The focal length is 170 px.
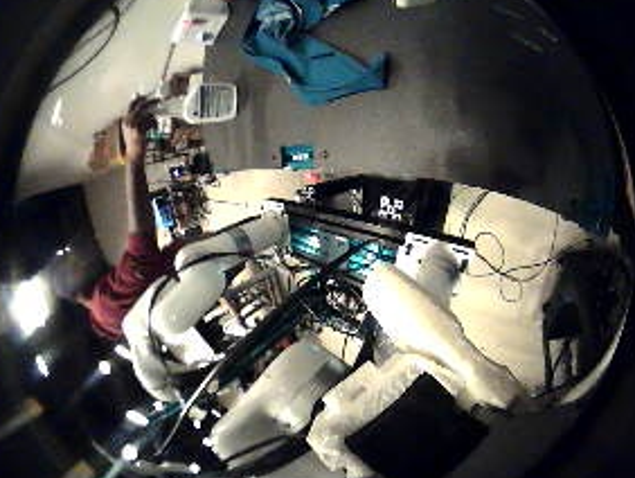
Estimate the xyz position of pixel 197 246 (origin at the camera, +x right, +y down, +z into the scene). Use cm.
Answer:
(-29.2, 2.1, 36.2)

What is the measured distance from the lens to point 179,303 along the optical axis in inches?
10.47

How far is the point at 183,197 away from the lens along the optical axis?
11.165 ft

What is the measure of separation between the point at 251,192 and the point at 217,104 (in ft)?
5.934

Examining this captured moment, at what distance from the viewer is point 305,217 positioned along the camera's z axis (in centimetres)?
46.5

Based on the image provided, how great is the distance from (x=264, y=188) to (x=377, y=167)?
177.2cm

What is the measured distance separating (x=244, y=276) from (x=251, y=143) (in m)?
3.532

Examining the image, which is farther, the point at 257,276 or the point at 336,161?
the point at 257,276

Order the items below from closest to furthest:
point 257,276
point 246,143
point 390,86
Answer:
point 390,86 < point 246,143 < point 257,276

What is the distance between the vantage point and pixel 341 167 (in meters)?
0.252

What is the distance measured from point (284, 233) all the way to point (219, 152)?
39.4 cm

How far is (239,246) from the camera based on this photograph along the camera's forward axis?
0.426m

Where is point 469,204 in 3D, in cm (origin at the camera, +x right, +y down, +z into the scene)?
(80.6, -18.1, 69.1)

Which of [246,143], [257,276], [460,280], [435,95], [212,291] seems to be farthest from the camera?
[257,276]

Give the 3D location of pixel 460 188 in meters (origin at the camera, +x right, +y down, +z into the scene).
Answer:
(0.751, -0.263, 0.696)

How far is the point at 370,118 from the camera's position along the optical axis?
191 millimetres

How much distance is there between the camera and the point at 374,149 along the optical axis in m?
0.207

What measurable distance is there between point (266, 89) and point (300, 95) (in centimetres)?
12.2

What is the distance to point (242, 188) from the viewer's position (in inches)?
84.28

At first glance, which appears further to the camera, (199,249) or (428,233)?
(199,249)

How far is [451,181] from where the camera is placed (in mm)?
159
